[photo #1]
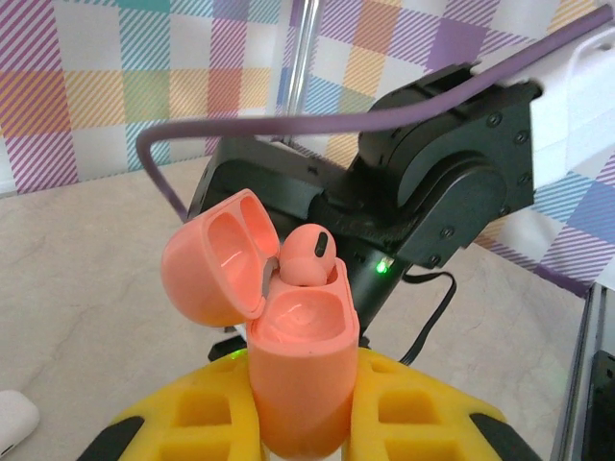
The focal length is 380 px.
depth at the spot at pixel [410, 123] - 161 millimetres
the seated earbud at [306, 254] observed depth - 94 millimetres
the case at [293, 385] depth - 65 millimetres
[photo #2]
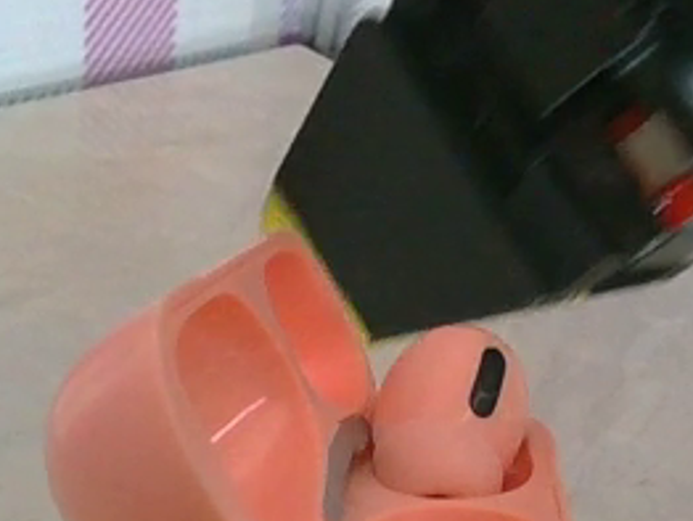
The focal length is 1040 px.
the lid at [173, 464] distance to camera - 61 millimetres
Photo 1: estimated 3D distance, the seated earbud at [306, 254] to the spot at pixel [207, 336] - 341 millimetres
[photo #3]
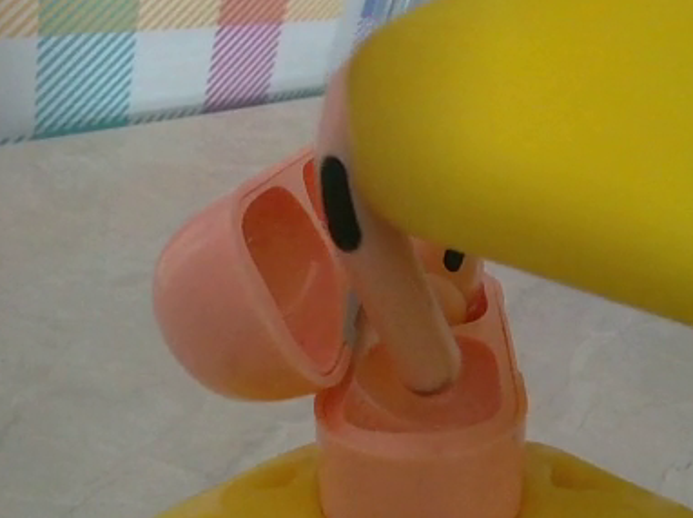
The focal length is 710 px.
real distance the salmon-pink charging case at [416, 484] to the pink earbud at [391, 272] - 19 millimetres
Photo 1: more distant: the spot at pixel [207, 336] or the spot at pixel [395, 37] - the spot at pixel [395, 37]
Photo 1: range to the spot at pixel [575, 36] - 167 millimetres
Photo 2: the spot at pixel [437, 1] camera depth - 182 millimetres
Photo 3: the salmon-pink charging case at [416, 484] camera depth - 63 millimetres
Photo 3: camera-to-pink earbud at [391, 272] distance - 63 millimetres
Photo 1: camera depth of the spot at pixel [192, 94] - 720 millimetres
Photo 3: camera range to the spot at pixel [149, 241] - 541 millimetres
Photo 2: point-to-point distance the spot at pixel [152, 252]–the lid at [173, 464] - 542 millimetres
